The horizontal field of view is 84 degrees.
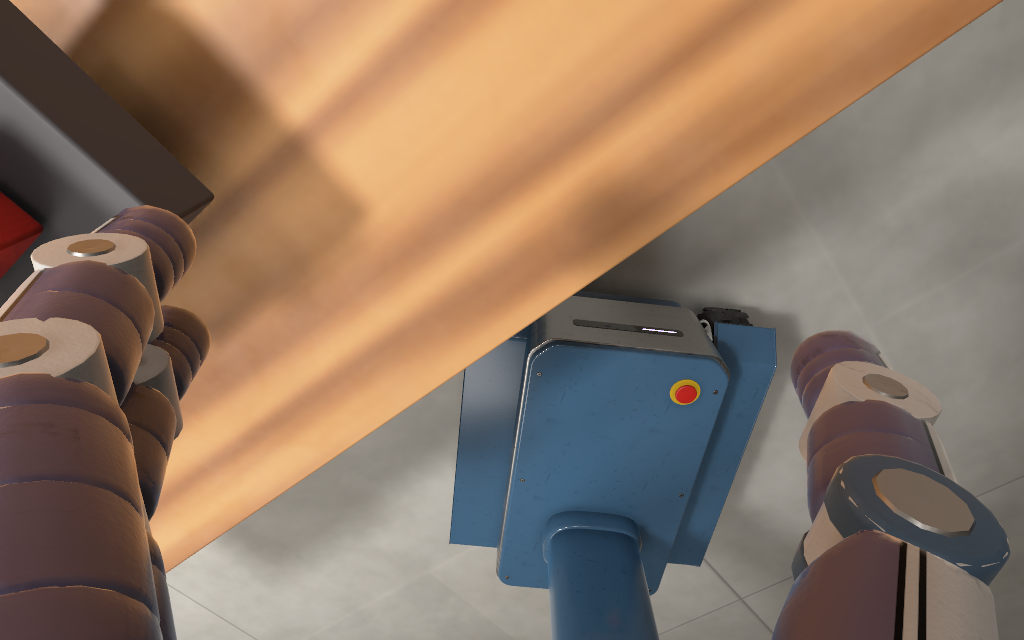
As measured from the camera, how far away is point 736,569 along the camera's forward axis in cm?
148.7

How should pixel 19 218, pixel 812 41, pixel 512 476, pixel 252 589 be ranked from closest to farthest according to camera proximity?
1. pixel 19 218
2. pixel 812 41
3. pixel 512 476
4. pixel 252 589

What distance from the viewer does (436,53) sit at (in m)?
0.24

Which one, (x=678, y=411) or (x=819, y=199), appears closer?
(x=678, y=411)

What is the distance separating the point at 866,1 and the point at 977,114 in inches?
38.46

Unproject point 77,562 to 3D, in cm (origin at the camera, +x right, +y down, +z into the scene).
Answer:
(-3.5, 1.9, 4.5)

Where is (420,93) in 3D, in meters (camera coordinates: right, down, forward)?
(-0.040, -0.100, 0.252)

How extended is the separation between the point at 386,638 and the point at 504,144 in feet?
5.74

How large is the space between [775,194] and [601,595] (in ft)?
2.43

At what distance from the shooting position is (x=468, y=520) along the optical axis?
112.8cm

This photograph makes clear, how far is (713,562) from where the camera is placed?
1.48 m

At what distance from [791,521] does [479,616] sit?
0.87 metres

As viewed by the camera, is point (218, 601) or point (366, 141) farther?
point (218, 601)

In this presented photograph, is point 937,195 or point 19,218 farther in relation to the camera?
point 937,195

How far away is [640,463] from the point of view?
0.97m

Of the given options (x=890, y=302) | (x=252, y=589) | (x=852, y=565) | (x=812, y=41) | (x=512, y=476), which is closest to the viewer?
(x=852, y=565)

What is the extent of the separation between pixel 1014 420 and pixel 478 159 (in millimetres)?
1513

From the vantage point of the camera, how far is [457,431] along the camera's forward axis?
1.28m

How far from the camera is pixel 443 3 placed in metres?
0.23

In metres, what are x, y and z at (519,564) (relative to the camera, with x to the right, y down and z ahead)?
(0.014, 0.466, 1.086)

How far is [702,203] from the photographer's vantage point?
0.27 m

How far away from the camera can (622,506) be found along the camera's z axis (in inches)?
39.93

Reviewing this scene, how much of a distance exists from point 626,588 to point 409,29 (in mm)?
881
